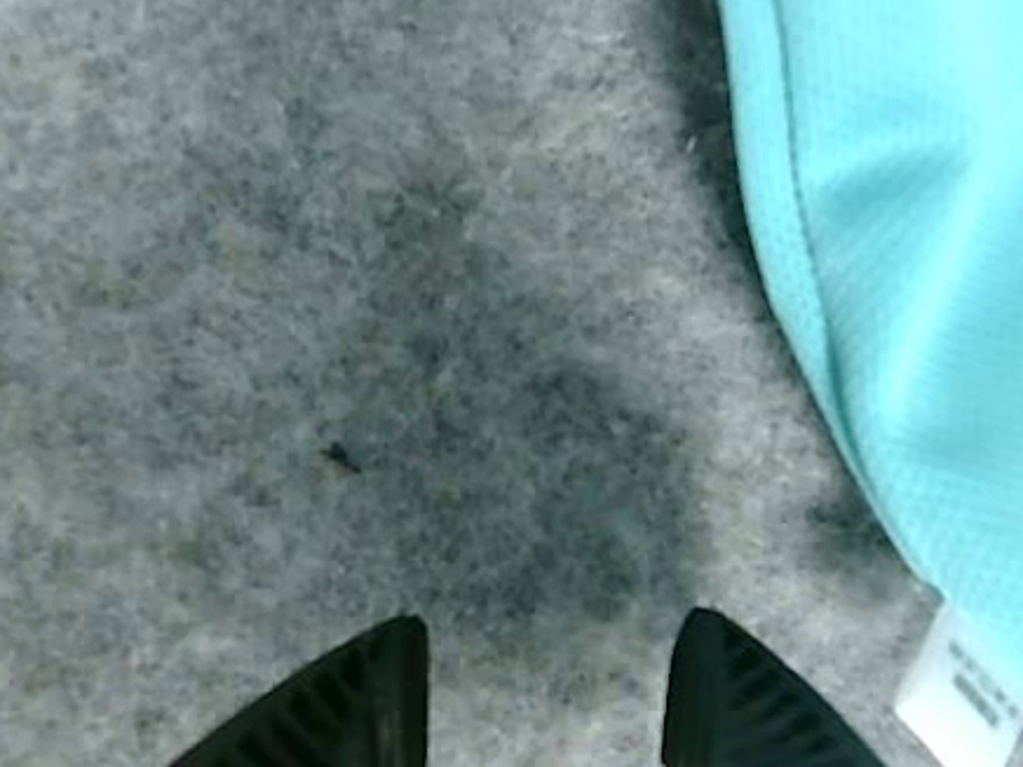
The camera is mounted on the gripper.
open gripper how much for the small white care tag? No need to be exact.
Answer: 12 millimeters
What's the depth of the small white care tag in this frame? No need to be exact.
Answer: 138 millimeters
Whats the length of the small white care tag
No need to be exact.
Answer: 17 millimeters
